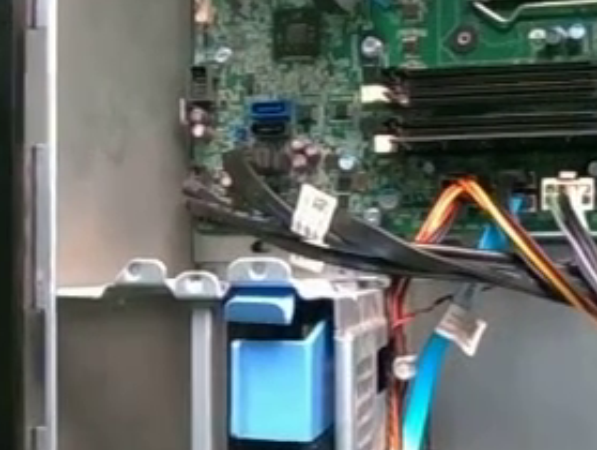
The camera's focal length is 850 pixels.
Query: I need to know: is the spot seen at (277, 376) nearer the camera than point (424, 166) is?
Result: Yes.
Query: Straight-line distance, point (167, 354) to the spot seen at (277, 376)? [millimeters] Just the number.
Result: 150
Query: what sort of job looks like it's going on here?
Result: working on the inside of a computer
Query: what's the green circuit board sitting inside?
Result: a grey metal computer case
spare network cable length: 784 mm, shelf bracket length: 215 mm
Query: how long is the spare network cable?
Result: the spare network cable is 784 mm long.
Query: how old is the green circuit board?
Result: can't tell its age from the photo.
